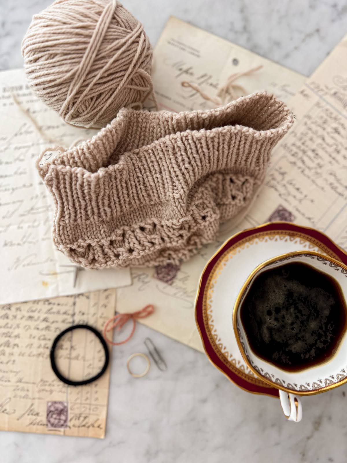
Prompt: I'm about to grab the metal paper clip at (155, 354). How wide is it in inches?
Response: 0.3 inches

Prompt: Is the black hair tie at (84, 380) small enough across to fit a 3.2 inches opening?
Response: yes

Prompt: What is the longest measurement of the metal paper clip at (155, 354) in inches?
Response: 1.3 inches

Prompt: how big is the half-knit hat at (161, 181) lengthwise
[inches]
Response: 8.1 inches

